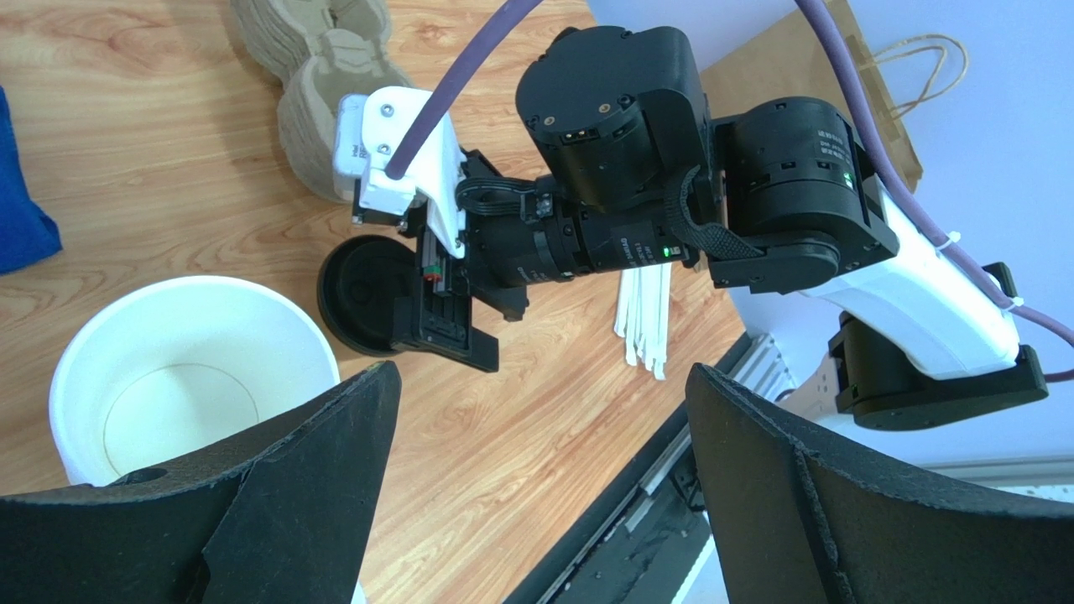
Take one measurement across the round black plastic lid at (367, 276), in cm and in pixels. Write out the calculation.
Actual span ≈ 8.1 cm
Opposite edges: (349, 346), (378, 236)
Span in pixels = √((378 - 349)² + (346 - 236)²) = 114 px
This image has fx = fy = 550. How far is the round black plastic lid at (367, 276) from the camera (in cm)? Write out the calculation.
Depth = focal length · actual span / span in pixels = 550 · 8.1 / 114 = 39.1 cm
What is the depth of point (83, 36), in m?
0.396
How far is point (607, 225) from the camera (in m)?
0.267
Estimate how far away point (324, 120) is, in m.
0.401
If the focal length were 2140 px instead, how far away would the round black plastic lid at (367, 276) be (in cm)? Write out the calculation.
Depth = focal length · actual span / span in pixels = 2140 · 8.1 / 114 = 152.1 cm
